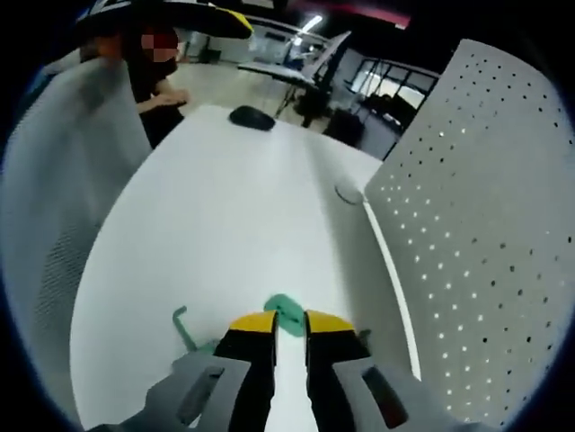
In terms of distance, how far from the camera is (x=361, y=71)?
353.1cm

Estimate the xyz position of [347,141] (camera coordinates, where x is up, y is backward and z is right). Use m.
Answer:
(1.065, -2.267, 0.739)

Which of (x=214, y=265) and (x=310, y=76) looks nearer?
(x=214, y=265)

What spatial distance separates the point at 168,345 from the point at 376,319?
8.18 inches

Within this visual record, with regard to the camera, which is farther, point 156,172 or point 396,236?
point 396,236

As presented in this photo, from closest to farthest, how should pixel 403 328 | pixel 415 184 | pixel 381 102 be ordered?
1. pixel 403 328
2. pixel 415 184
3. pixel 381 102

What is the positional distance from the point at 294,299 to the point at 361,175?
32.9 cm

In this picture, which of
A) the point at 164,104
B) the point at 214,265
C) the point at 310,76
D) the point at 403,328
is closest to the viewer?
the point at 214,265

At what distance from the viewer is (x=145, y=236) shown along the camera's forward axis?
0.145m

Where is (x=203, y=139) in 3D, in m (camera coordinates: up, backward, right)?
(0.138, -0.273, -0.146)

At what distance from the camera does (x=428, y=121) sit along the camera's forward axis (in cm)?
19.1

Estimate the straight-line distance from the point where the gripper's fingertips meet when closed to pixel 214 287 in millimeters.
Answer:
79

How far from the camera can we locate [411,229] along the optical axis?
215 millimetres

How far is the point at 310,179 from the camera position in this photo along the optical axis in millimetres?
305

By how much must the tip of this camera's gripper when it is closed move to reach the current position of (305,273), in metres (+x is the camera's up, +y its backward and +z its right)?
(0.004, -0.063, 0.004)

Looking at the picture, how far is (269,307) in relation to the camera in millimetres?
150

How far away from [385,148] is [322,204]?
1969 millimetres

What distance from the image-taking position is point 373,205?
11.68 inches

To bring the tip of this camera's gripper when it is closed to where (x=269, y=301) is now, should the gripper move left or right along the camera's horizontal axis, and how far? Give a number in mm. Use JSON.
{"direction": "left", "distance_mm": 30}

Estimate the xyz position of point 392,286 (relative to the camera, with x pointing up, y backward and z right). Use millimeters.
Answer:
(-86, -221, 136)

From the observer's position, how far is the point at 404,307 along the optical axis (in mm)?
202

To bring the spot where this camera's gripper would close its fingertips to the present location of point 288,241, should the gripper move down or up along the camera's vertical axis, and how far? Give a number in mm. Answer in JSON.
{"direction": "up", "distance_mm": 35}

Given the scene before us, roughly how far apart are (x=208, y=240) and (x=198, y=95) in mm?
2841

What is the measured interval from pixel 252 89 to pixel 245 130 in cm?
337.5

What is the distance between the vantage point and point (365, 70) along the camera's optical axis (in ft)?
11.364

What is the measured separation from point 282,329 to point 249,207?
0.138m
